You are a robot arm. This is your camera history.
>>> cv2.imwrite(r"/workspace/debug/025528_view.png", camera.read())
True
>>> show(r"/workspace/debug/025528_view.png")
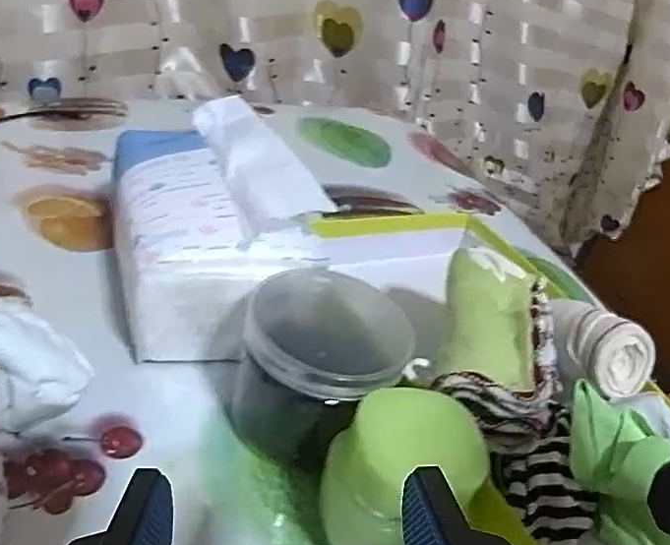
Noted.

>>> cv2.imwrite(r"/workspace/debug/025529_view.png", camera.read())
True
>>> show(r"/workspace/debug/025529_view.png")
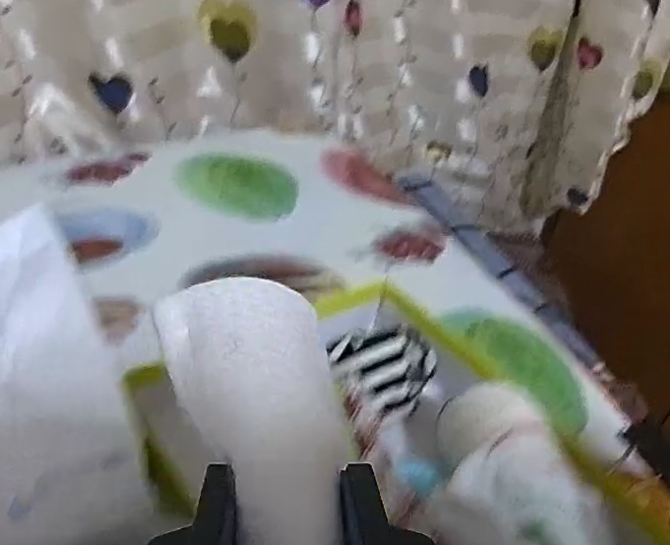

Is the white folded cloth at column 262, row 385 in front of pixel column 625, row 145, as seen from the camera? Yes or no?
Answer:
Yes
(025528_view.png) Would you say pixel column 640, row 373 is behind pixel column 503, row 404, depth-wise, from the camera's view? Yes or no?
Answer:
Yes
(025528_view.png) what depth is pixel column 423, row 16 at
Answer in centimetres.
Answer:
It's 69.7 centimeters away.
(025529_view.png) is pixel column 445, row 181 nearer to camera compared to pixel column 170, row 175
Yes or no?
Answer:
No
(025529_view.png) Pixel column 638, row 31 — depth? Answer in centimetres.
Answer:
Roughly 74.9 centimeters from the viewpoint.
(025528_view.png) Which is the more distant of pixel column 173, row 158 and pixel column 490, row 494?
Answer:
Pixel column 173, row 158 is deeper.
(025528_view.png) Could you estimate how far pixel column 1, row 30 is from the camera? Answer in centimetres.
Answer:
Its depth is about 52.7 centimeters.
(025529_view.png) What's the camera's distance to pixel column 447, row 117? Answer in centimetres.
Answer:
Around 80.9 centimeters.
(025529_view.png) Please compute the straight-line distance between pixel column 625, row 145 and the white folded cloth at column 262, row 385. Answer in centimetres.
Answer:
About 98.3 centimeters, straight-line.
